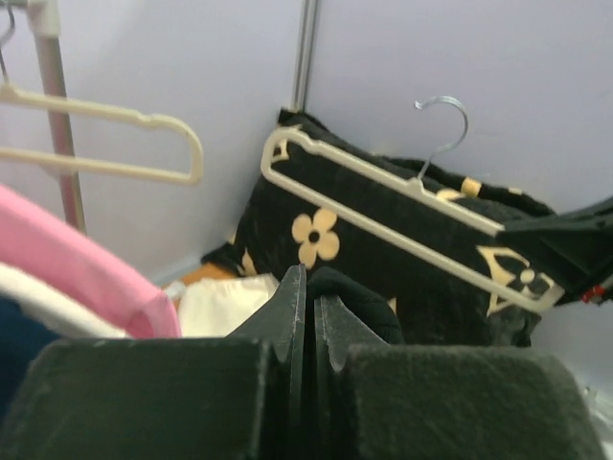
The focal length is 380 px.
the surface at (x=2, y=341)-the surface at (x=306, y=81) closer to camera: the surface at (x=2, y=341)
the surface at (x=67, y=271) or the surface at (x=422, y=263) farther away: the surface at (x=422, y=263)
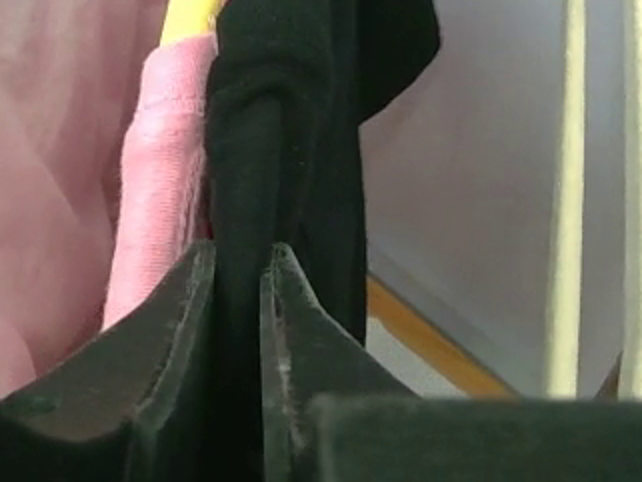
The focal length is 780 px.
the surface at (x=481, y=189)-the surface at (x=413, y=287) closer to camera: the surface at (x=481, y=189)
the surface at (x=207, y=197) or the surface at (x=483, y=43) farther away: the surface at (x=483, y=43)
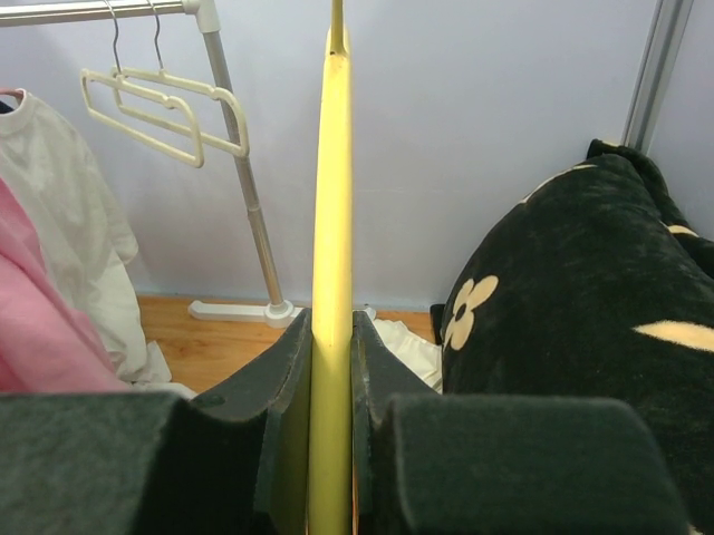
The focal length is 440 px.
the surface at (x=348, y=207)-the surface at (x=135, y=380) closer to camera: the surface at (x=348, y=207)
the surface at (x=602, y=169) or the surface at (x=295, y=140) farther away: the surface at (x=295, y=140)
